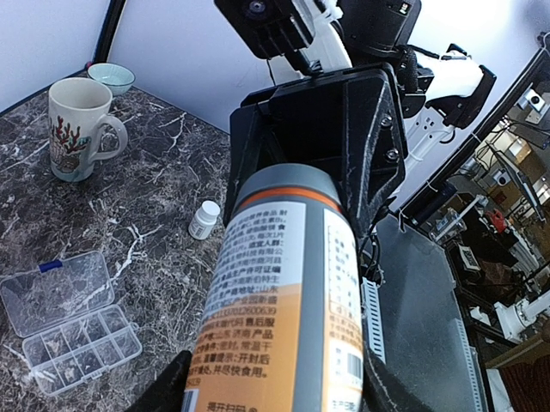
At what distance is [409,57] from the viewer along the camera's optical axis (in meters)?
0.225

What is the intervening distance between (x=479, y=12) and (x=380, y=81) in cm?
69.7

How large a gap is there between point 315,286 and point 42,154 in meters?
0.503

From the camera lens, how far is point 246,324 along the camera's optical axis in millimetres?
69

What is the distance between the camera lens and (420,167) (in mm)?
775

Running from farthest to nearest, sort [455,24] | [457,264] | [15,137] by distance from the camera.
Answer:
[457,264] → [455,24] → [15,137]

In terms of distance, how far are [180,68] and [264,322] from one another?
2.521 feet

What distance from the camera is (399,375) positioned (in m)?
0.441

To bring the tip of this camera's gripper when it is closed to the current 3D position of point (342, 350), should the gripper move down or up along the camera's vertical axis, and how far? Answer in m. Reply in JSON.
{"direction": "up", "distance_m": 0.018}

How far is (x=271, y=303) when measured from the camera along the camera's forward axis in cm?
7.2

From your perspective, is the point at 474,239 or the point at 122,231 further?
the point at 474,239

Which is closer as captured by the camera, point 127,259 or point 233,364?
point 233,364

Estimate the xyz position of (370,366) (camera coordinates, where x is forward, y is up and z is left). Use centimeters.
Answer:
(7.4, -4.7, -3.0)

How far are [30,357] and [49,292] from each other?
0.276 feet

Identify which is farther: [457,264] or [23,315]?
[457,264]

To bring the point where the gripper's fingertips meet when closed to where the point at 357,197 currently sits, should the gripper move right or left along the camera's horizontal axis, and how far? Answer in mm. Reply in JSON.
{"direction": "right", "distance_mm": 32}

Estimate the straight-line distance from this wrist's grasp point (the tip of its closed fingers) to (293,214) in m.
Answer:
0.052

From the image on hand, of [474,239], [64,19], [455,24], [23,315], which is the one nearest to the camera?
[23,315]

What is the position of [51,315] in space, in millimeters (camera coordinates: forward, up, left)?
(256, -123, 246)

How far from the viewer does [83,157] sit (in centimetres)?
36.3

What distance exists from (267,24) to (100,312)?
1.097ft

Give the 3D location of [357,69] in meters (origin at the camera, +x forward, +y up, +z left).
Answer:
(0.153, 0.080, -0.052)

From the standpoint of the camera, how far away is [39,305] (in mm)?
254

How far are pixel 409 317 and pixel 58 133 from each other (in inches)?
28.70

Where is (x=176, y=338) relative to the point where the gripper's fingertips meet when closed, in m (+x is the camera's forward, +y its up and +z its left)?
(0.232, -0.106, 0.114)

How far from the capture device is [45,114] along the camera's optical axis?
43.9 centimetres

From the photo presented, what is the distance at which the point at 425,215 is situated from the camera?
0.861 meters
